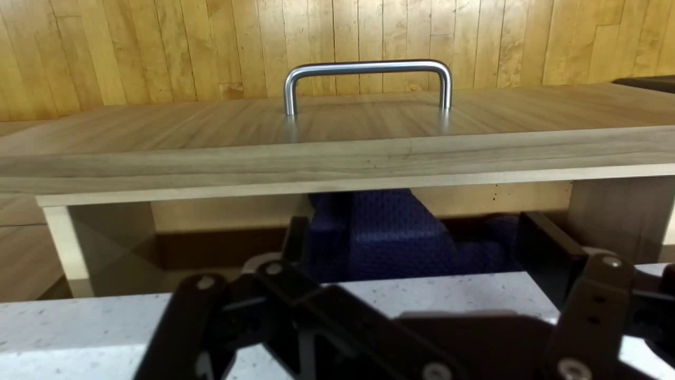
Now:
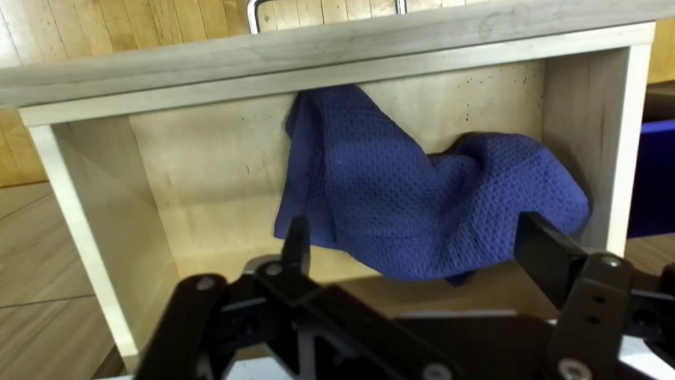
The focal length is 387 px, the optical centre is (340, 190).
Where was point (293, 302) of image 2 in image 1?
on the gripper
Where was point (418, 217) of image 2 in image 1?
hidden
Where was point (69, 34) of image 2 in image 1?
out of view
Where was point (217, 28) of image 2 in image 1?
out of view
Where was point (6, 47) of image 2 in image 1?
out of view
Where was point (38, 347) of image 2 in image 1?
out of view
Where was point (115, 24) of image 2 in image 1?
out of view
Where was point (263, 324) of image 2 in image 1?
on the gripper
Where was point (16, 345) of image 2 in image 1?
out of view
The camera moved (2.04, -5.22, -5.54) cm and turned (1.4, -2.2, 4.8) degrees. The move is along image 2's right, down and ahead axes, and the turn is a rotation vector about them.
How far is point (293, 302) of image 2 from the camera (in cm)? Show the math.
Same point in image 1: it moves with the camera, so can't triangulate
Depth by eye ≈ 9.7 cm
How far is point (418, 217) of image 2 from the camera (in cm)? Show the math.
Same point in image 1: hidden, so can't triangulate
Depth by eye ≈ 29.4 cm
